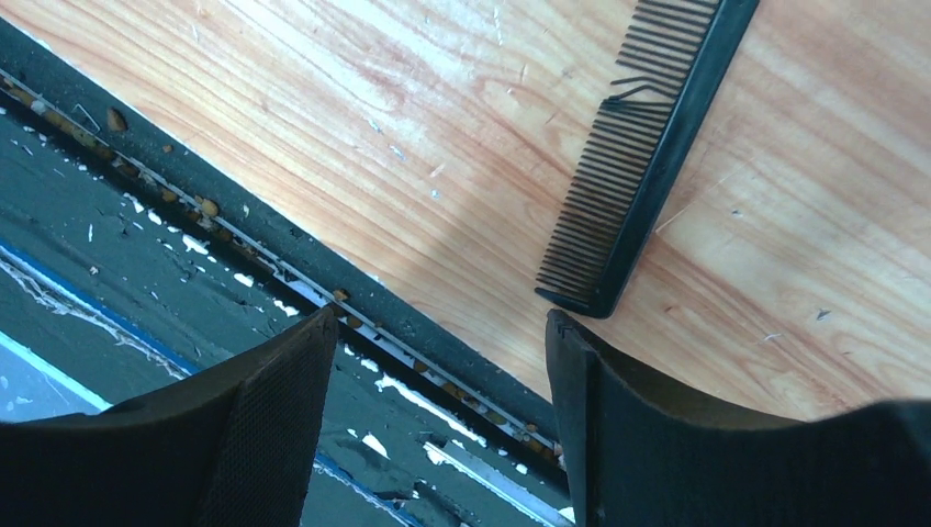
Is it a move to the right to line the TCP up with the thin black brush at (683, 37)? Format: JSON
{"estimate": true}
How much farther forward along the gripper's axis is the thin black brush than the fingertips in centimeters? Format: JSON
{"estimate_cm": 3.1}
